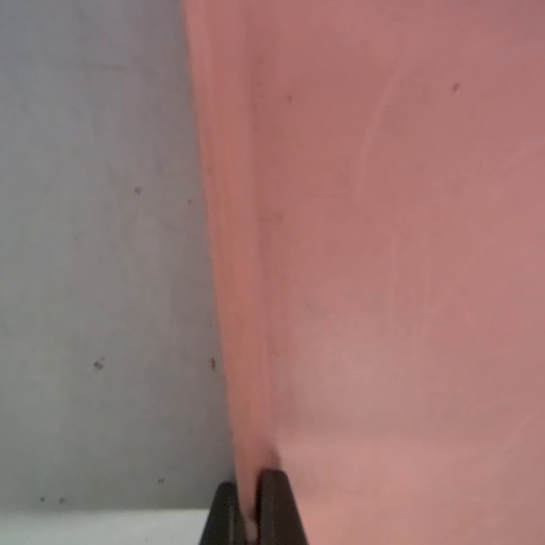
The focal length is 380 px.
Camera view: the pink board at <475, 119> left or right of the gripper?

It's right for the pink board at <475, 119>.

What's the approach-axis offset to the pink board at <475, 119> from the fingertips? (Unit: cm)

1.5 cm.

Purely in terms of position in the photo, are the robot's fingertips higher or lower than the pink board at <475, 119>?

The robot's fingertips are lower in the photo.

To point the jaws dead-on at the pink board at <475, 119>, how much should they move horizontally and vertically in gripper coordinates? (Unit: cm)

Move 4.8 cm to the right and 8.1 cm up.

